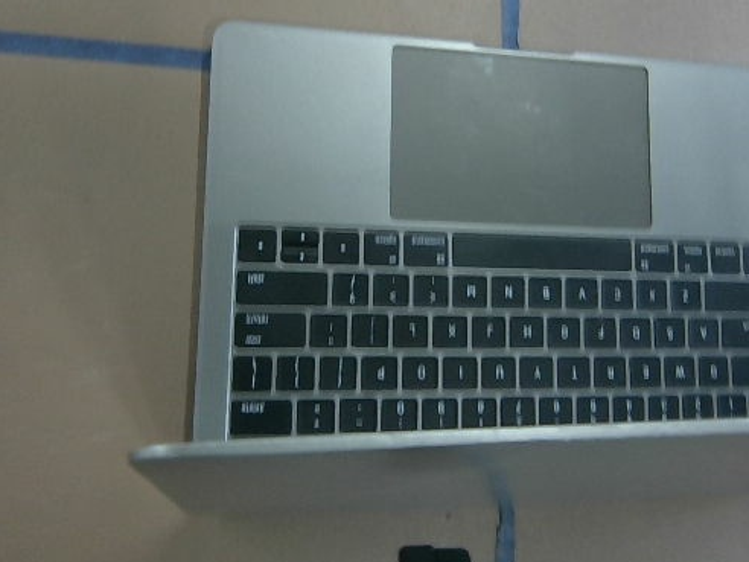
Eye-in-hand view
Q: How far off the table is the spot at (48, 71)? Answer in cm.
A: 0.0cm
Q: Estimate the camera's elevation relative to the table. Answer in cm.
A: 33.2cm
